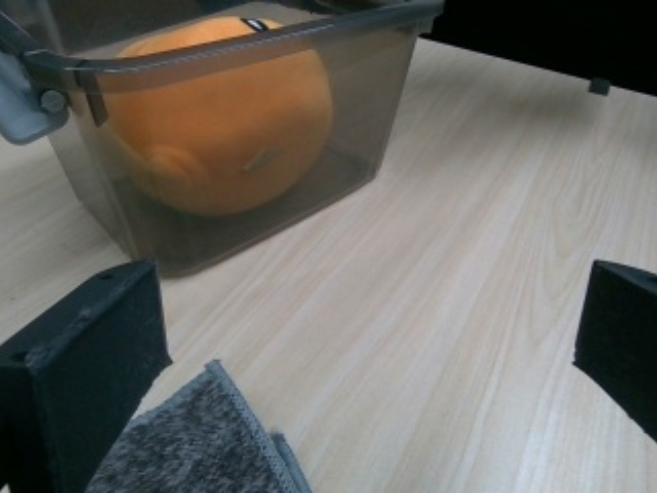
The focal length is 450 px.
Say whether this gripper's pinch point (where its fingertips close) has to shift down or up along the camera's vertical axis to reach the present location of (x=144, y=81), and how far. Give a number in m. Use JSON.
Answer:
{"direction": "up", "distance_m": 0.068}

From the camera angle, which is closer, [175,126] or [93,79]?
[93,79]

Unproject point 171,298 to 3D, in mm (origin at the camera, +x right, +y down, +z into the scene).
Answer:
(-86, 29, 245)

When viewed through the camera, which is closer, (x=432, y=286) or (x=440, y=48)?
(x=432, y=286)

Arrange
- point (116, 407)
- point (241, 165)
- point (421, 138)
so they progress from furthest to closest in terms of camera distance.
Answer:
1. point (421, 138)
2. point (241, 165)
3. point (116, 407)

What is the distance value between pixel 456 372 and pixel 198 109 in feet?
0.57

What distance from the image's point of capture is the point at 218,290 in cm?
25.1

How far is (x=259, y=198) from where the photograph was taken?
25.9 centimetres

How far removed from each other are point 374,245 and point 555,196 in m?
0.16

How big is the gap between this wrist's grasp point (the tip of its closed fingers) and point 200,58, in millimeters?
116

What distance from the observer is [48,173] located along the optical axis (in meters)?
0.33

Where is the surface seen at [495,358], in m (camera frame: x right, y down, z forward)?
(0.086, 0.057, 0.227)

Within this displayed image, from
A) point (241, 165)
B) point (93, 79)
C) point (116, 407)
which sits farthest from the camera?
point (241, 165)

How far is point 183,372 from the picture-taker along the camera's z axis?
0.692ft

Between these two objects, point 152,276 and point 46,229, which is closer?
point 152,276

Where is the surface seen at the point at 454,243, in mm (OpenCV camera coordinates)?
(83, -2, 293)

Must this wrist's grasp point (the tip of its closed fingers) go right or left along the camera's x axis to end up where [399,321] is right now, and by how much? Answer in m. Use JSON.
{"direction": "right", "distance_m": 0.028}

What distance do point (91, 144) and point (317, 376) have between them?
0.15 meters

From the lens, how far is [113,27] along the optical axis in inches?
11.18

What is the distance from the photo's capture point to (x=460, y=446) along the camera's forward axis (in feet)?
0.63

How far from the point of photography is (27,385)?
5.5 centimetres

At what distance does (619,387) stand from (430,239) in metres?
0.22

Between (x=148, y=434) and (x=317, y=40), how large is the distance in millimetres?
182

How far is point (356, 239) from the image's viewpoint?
291 millimetres

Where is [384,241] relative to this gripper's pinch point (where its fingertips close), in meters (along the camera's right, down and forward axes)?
(0.026, -0.010, 0.178)

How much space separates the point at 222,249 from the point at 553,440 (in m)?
0.19

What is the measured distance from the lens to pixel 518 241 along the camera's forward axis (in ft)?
0.98
